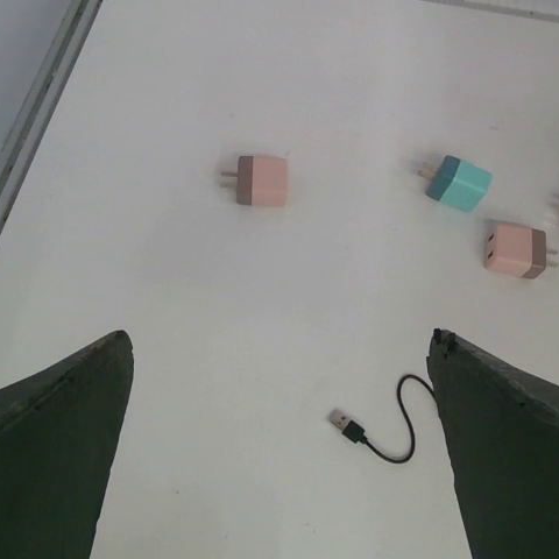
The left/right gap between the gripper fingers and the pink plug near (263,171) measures 0.017 meters left.
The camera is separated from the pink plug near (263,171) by 0.451 meters.
